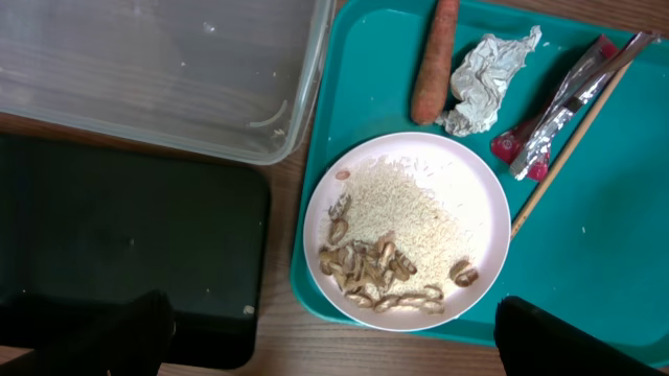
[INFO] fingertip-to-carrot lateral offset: 3 in to the right
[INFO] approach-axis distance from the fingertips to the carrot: 8 in
